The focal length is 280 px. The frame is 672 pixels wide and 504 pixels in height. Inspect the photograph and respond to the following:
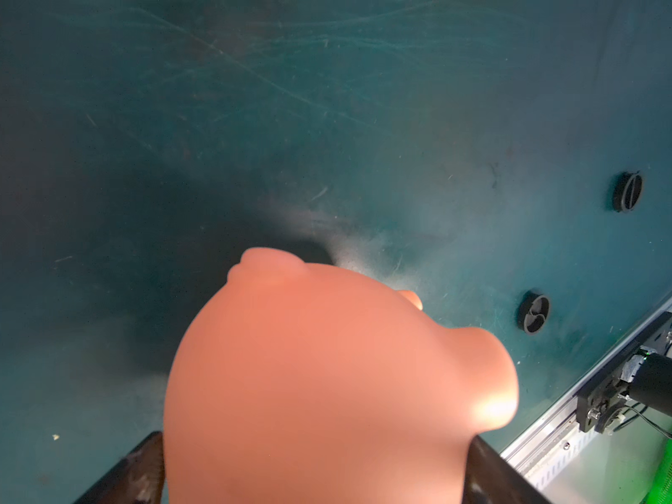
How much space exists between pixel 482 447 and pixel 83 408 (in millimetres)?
157

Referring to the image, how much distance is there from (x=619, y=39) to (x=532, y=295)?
18.6 centimetres

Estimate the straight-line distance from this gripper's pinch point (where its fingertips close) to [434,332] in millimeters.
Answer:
52

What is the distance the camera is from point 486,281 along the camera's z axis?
0.756 feet

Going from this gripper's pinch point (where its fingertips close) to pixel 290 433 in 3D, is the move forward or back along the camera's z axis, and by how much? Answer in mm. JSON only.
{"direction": "back", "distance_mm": 19}

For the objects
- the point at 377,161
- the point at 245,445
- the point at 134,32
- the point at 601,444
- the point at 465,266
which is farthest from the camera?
the point at 601,444

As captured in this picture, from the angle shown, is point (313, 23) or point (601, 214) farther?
point (601, 214)

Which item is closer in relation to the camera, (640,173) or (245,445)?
(245,445)

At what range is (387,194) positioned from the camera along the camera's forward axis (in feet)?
0.543

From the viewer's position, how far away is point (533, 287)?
26.4 cm

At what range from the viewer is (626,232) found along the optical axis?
0.321m

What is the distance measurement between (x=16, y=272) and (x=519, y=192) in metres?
0.287

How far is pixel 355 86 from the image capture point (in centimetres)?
14.2

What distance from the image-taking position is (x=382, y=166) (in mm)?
160

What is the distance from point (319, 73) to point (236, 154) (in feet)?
0.171

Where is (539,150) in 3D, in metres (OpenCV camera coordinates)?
(0.145, -0.068, 0.222)

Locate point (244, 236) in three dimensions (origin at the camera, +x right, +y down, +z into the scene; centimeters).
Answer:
(-4.4, -0.6, 13.1)

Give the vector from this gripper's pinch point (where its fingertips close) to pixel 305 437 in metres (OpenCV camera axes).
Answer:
(0.002, -0.008, -0.019)

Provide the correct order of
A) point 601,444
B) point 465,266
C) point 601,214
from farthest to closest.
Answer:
point 601,444, point 601,214, point 465,266

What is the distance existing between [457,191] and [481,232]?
0.040 meters

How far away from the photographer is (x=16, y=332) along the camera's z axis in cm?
9.5

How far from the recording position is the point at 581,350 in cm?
34.5

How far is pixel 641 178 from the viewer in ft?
0.980

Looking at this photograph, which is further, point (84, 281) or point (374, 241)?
point (374, 241)

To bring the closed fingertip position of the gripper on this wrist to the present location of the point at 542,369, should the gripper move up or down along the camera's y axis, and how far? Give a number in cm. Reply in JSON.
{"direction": "down", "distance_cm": 6.0}

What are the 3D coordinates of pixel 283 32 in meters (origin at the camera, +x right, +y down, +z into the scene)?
(-0.023, -0.086, 0.120)

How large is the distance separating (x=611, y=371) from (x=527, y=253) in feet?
0.899
